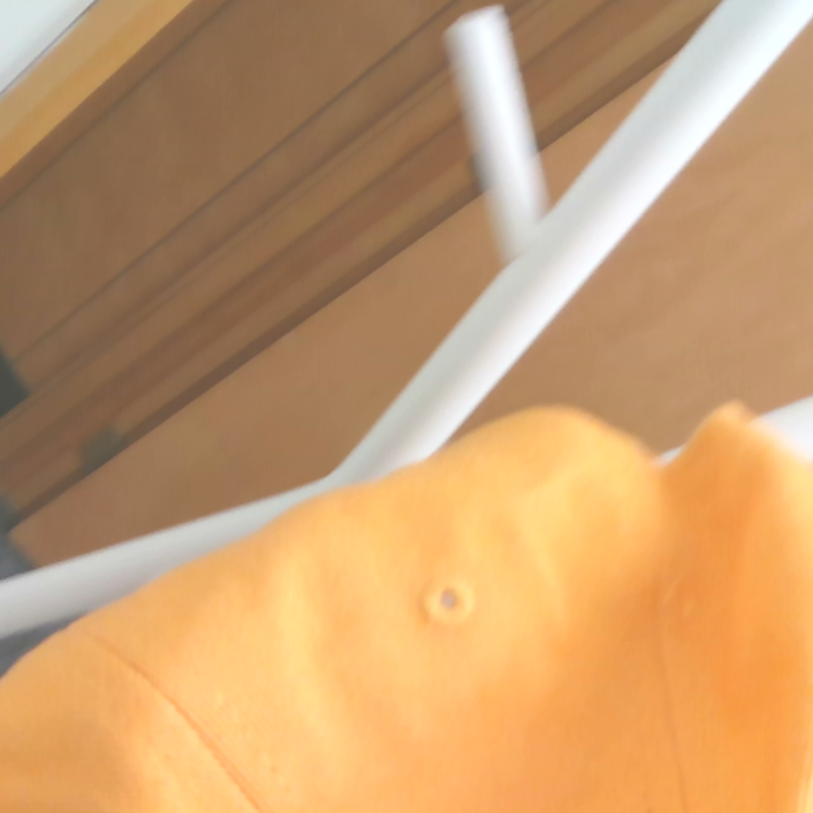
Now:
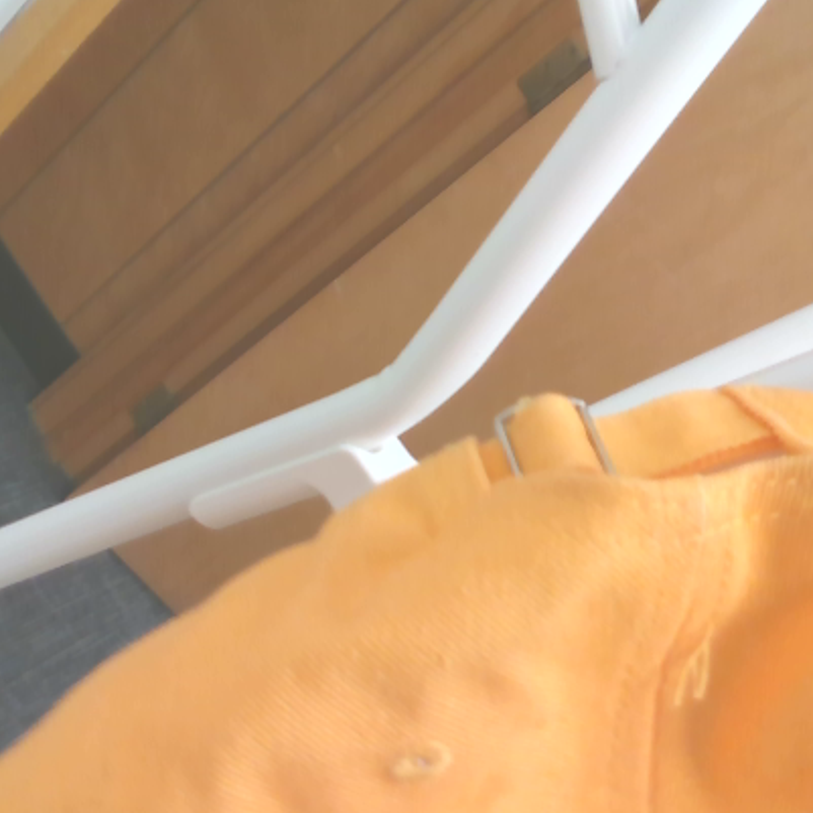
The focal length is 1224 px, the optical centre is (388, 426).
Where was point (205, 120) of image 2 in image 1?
[168, 171]
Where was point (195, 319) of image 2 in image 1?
[147, 363]
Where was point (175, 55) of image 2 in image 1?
[141, 107]
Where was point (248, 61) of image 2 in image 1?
[213, 118]
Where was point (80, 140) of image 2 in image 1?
[43, 182]
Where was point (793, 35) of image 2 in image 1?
[730, 132]
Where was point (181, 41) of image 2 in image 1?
[148, 94]
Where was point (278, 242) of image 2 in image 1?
[233, 293]
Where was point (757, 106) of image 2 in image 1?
[694, 196]
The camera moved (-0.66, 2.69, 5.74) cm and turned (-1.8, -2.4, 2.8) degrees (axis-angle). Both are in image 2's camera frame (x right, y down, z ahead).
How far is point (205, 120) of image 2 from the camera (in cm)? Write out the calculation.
In image 1: (168, 171)
Lens distortion: small
Without the rotation = (168, 171) rotated by (1.8, 2.4, -2.8) degrees = (206, 142)
Parallax in y = 142 - 120 = 22 px
Pixels from centre = 142 - 426 = -284 px
Depth = (focal length * move down - pixels from centre * move ahead) / parallax = (1224 * 2.69 - (-284) * 5.74) / 22 = (3292.56 - (-1630.16)) / 22 = 4922.72 / 22 = 223.8 cm
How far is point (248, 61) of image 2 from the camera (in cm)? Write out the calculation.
In image 1: (213, 118)
Lens distortion: small
Without the rotation = (213, 118) rotated by (1.8, 2.4, -2.8) degrees = (248, 86)
Parallax in y = 86 - 61 = 25 px
Pixels from centre = 86 - 426 = -340 px
Depth = (focal length * move down - pixels from centre * move ahead) / parallax = (1224 * 2.69 - (-340) * 5.74) / 25 = (3292.56 - (-1951.6)) / 25 = 5244.16 / 25 = 209.8 cm
